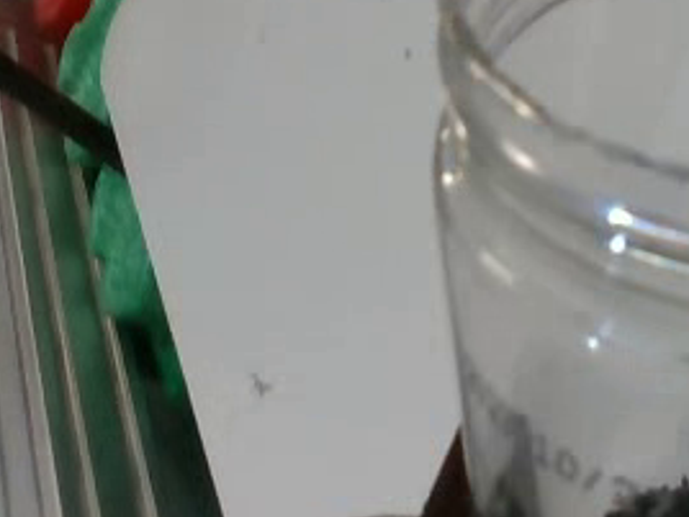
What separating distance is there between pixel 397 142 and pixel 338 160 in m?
0.038

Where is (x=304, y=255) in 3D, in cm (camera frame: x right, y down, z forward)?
(-1.3, -0.1, 52.6)

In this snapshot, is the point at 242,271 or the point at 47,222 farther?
the point at 47,222

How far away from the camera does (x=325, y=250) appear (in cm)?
51.4

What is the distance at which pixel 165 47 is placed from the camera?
68.7 cm

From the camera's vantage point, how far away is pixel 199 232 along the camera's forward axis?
0.605m

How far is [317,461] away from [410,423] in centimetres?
5.0

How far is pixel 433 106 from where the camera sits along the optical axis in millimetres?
477

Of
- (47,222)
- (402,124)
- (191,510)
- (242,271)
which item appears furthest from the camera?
(47,222)

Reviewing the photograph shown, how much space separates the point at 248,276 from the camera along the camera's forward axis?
559 millimetres

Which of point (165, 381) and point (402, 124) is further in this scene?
point (165, 381)

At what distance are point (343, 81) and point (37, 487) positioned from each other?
0.289m

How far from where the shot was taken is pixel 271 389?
52.2cm

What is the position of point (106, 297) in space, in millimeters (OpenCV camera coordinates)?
(-124, 20, 823)

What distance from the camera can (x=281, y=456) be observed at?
19.90 inches

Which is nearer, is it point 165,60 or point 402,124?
point 402,124

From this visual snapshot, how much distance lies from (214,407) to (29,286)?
0.294m

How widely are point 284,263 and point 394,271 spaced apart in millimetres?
74

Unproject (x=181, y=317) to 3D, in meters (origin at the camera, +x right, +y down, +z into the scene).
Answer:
(-0.062, 0.023, 0.599)

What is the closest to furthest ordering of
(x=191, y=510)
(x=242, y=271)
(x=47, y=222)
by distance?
(x=242, y=271)
(x=191, y=510)
(x=47, y=222)

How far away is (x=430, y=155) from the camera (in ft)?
1.546

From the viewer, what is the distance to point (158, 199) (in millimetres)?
649

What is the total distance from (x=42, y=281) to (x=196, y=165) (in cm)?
23.7
